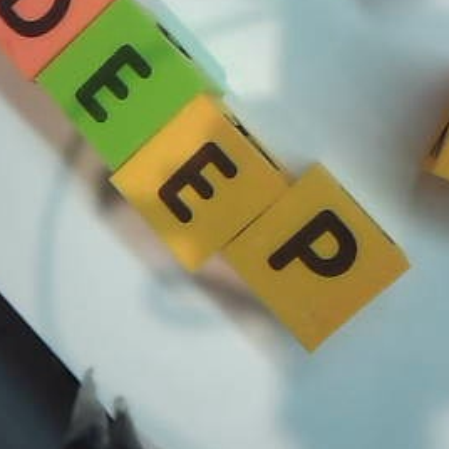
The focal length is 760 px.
**Question:** Give me the width of the green block at pixel (121, 77), please. A rough figure will do.
**Answer:** Best guess: 5 cm.

